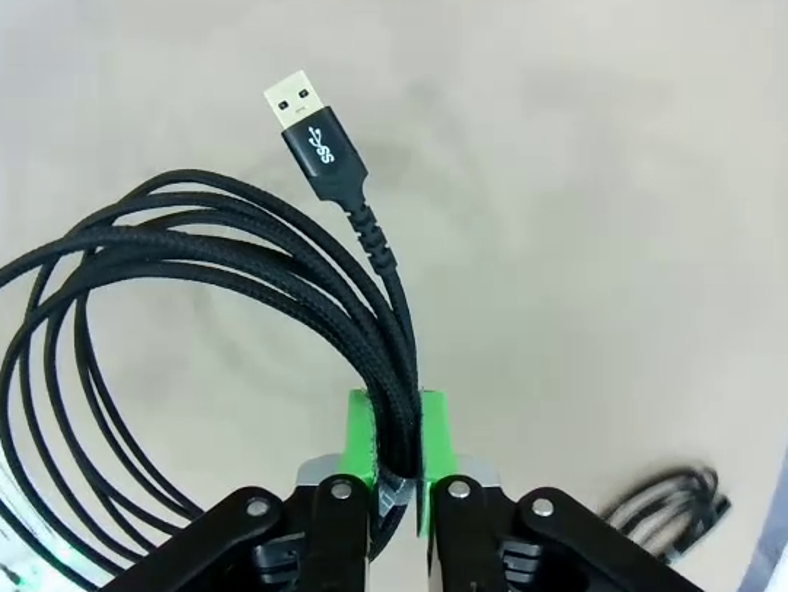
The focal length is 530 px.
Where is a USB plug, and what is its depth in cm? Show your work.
Pixel: (313, 134)
Edge pixels: (295, 159), (344, 131)
Size in pixels = sqrt((344 - 295)**2 + (159 - 131)**2) = 56 px
Real size ~ 1.4 cm
Distance from the camera = focal length * real size / size in pixels = 530 * 1.4 / 56 = 13.2 cm
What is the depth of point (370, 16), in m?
0.219
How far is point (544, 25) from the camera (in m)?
0.226
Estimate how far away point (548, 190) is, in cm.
25.7
